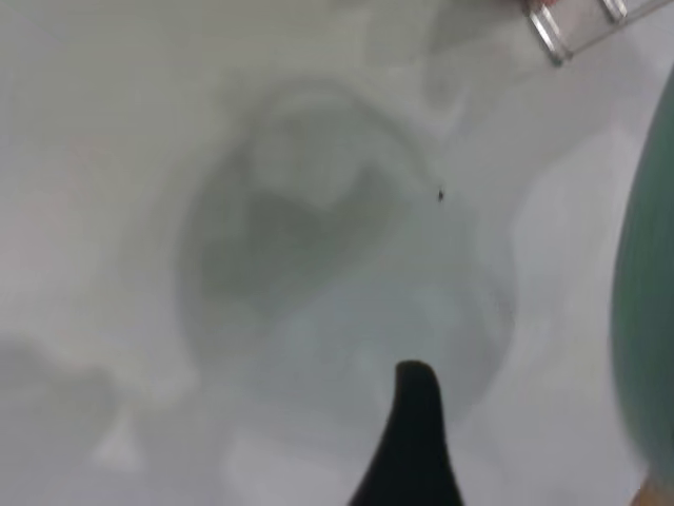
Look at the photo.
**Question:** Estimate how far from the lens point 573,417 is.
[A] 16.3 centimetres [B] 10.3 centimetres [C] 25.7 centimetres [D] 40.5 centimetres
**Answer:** D

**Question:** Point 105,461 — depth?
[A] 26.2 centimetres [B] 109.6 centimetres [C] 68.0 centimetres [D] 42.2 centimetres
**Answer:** A

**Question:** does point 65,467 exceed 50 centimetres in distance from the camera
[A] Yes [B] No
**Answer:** B

